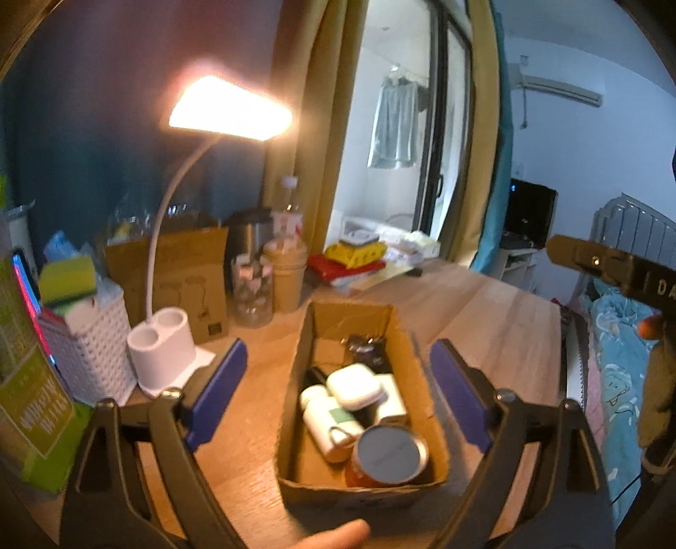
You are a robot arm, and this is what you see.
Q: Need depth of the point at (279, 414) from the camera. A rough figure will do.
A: About 25 cm.
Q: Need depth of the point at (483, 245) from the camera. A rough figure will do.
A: About 111 cm.
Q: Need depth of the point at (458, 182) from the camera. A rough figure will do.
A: About 116 cm.
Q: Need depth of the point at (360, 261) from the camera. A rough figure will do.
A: About 58 cm.
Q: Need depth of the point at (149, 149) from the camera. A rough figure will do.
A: About 28 cm.
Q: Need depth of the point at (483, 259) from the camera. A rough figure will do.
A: About 111 cm.
